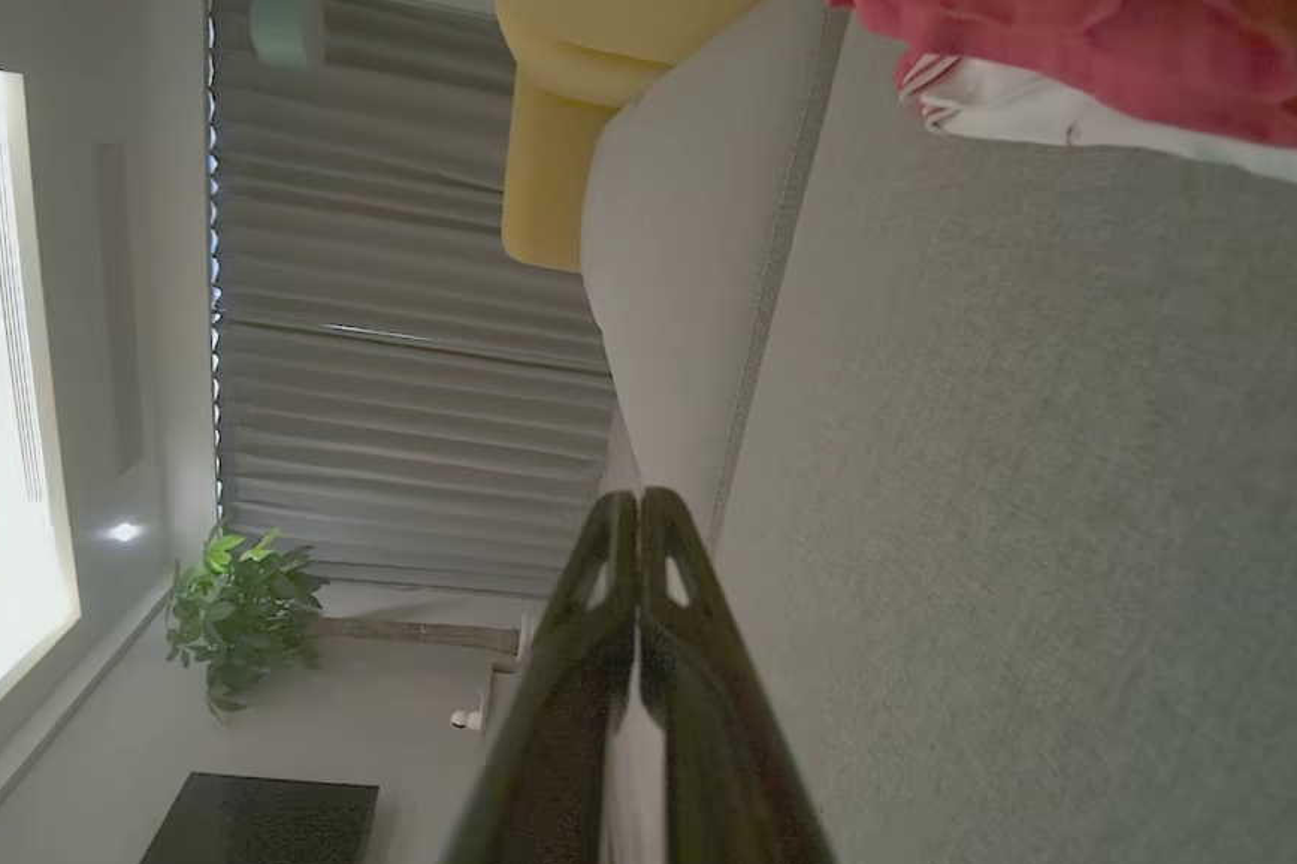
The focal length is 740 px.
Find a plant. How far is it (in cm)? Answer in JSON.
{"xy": [247, 591], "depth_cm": 332.0}
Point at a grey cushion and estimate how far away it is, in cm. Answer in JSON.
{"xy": [1149, 556], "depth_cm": 14.7}
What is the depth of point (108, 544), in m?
3.441
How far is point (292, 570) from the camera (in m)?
3.366
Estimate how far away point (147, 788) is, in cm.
276.7
